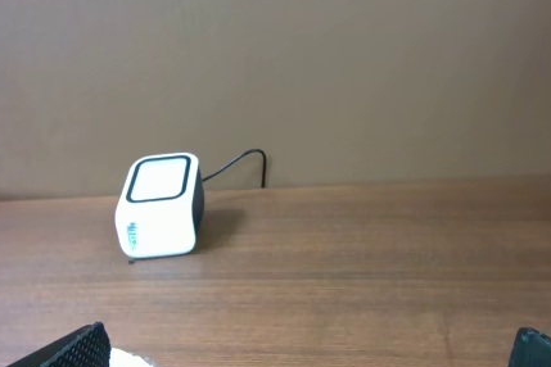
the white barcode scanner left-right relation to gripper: left
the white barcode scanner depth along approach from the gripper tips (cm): 34.9
